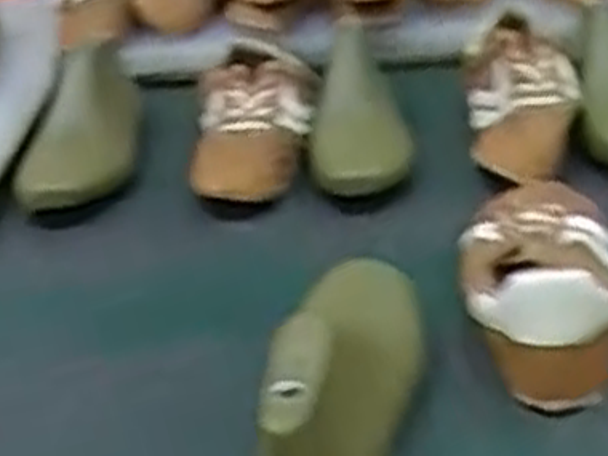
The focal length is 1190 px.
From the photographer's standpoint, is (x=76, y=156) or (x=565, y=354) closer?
(x=565, y=354)

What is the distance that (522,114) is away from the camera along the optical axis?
103.5 centimetres

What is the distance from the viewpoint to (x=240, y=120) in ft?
3.433

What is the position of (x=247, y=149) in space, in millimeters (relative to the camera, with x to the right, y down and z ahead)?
(-47, -65, 1011)

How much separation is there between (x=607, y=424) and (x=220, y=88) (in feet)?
1.718

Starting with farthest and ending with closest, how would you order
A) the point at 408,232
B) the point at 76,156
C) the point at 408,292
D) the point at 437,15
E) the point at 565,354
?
the point at 437,15 > the point at 76,156 > the point at 408,232 > the point at 408,292 > the point at 565,354

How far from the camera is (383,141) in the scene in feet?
3.207

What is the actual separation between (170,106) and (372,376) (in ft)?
2.050

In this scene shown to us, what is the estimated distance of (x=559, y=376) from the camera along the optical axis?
2.365 feet

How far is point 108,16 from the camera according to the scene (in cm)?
130.9

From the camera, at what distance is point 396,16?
1.178m

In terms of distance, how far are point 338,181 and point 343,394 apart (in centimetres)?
35.7

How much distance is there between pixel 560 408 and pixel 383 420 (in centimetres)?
11.7

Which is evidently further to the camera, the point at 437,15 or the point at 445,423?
the point at 437,15

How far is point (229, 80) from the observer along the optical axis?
1.086 m

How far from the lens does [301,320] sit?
65.5 centimetres

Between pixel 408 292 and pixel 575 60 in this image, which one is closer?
pixel 408 292

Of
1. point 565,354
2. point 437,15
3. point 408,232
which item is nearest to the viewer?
point 565,354

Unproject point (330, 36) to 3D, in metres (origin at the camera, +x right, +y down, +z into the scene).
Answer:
(0.026, -0.182, 1.146)

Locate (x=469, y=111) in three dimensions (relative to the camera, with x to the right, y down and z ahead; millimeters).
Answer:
(156, -110, 1126)

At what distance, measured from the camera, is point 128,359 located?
2.522 ft

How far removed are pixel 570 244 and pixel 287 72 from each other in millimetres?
345
